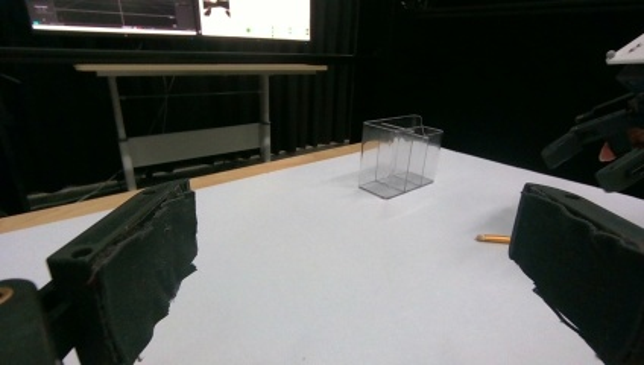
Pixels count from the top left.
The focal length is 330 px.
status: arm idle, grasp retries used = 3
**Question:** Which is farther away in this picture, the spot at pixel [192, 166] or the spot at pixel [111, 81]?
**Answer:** The spot at pixel [192, 166].

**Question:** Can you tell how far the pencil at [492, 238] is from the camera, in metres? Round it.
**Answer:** Approx. 0.4 meters.

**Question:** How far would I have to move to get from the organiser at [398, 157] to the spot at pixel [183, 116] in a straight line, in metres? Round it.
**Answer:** Approx. 2.0 meters.

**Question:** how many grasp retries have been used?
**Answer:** 3 grasp retries have been used.

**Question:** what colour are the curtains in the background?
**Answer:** Black

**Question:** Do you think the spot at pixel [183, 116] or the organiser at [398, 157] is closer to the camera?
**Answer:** The organiser at [398, 157].

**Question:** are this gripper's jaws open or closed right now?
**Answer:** The jaws are open, with a wide gap between them.

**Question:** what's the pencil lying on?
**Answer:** It's lying on a white tabletop surface.

